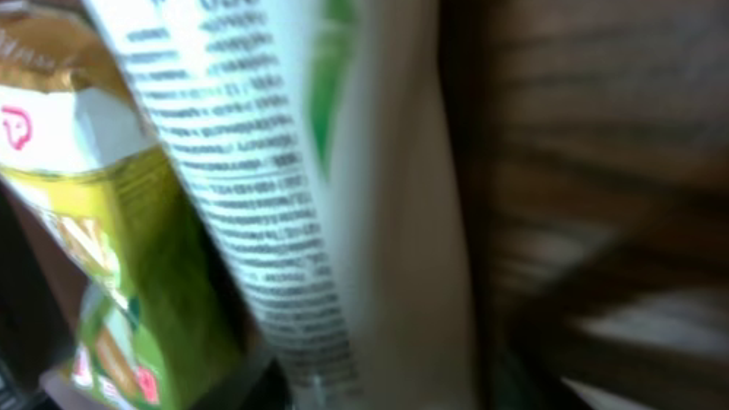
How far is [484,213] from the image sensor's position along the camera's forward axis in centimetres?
9.0

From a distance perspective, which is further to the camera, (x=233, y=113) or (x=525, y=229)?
(x=525, y=229)

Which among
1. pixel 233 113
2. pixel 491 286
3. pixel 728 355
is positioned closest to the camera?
pixel 233 113

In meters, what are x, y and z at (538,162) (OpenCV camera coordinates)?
(0.030, -0.007, 0.079)

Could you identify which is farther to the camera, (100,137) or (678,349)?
(100,137)

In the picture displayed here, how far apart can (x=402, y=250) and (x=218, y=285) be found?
0.10 metres

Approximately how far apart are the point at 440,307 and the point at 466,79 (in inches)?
1.54

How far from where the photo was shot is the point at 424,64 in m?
0.07

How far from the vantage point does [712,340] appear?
7.2cm

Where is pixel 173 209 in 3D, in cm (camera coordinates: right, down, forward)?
(-4.8, 0.1, 12.2)

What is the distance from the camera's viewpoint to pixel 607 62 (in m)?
0.07

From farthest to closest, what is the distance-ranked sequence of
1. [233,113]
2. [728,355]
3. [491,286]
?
[491,286] → [728,355] → [233,113]

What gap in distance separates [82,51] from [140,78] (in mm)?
61

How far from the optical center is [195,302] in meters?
0.14

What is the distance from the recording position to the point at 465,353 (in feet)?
0.28

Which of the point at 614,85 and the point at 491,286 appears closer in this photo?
the point at 614,85

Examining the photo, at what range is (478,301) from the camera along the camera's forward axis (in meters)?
0.10

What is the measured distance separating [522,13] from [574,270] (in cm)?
4.5

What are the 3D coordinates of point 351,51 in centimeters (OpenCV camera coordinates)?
(-0.1, -1.6, 5.0)

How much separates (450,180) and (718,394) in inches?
2.20

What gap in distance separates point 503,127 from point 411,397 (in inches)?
1.88

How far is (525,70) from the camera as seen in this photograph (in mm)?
74

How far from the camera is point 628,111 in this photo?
6.6 centimetres
